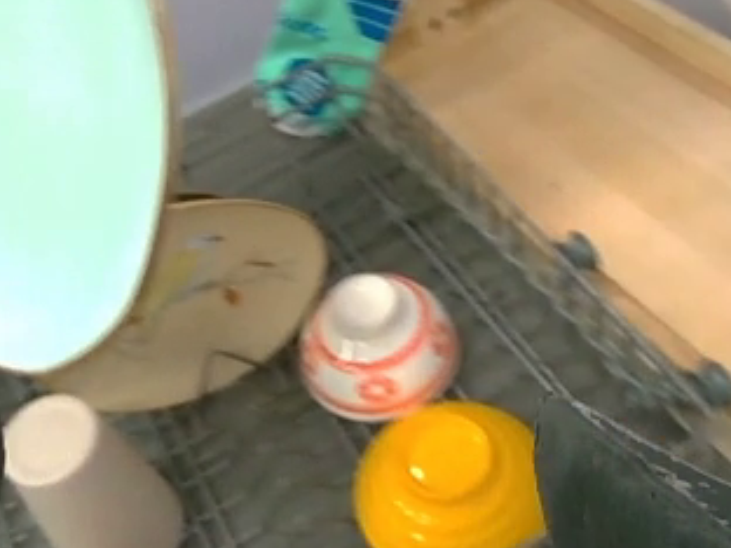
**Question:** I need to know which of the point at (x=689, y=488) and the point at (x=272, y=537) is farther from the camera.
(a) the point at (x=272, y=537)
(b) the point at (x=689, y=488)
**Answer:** a

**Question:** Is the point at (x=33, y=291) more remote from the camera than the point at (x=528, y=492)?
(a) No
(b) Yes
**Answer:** a

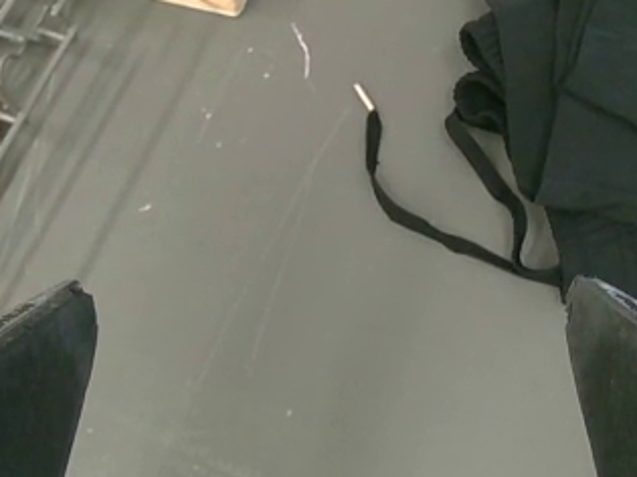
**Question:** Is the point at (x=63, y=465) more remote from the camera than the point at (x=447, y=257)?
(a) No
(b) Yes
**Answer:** a

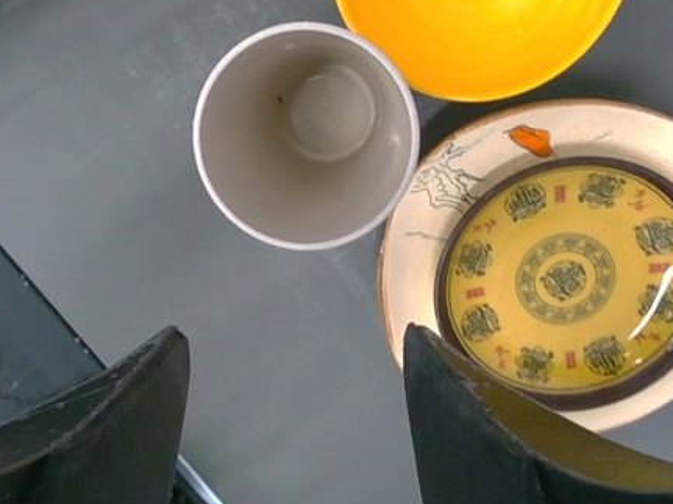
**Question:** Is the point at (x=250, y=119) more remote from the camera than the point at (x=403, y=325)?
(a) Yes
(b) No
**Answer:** b

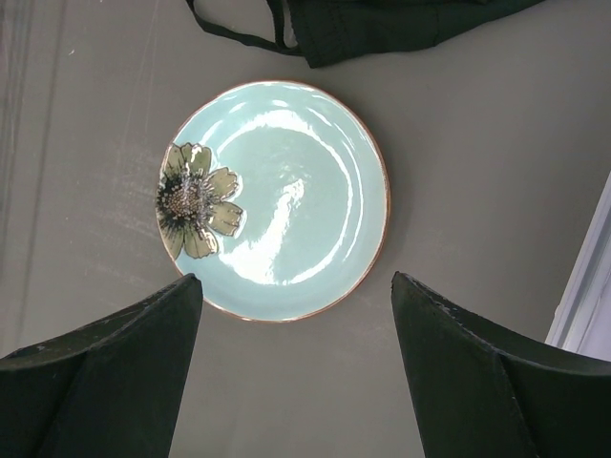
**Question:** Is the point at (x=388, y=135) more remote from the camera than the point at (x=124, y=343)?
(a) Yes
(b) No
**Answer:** a

